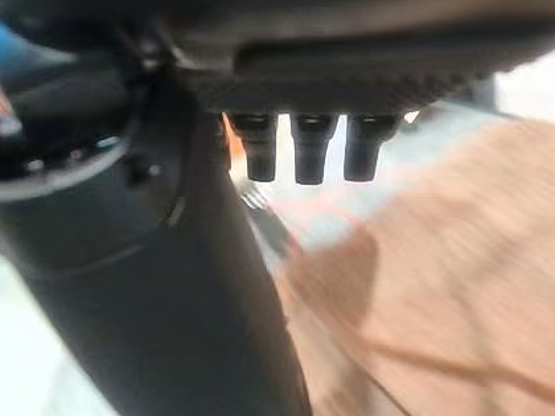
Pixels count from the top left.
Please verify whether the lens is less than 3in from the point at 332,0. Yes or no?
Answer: Yes
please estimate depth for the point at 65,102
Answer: 54mm
